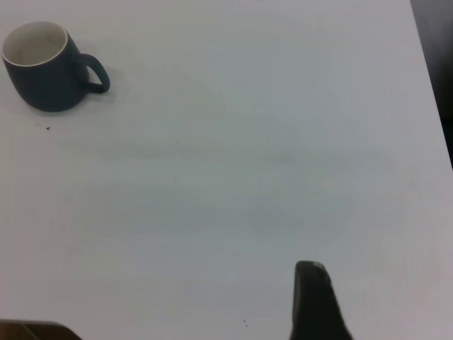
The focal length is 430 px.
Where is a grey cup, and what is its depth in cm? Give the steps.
Location: (44, 74)
Opposite edges: (13, 84), (79, 51)
Size in pixels = sqrt((79 - 13)^2 + (84 - 51)^2) = 74 px
Actual size ≈ 9.6 cm
Depth = focal length * actual size / size in pixels = 430 * 9.6 / 74 = 55.8 cm
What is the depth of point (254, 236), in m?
0.493
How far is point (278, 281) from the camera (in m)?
0.467
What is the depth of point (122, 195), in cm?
52.3
